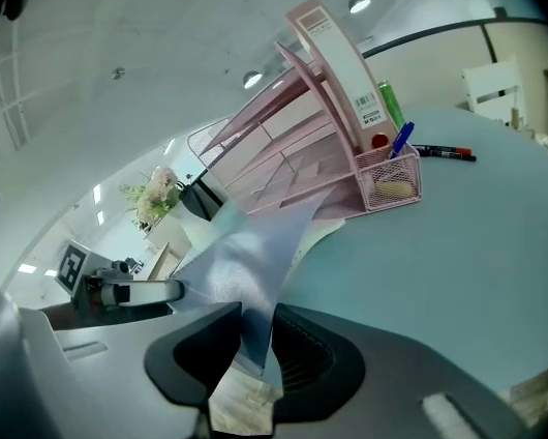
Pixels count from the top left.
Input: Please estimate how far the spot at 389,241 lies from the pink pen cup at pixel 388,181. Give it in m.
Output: about 0.098 metres
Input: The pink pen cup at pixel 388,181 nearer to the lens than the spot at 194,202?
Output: yes
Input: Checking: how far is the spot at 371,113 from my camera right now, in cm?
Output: about 19.4 centimetres
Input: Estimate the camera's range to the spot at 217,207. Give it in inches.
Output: about 41.2 inches
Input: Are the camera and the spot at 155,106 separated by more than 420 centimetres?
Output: no
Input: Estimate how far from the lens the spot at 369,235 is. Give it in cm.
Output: about 21.8 centimetres
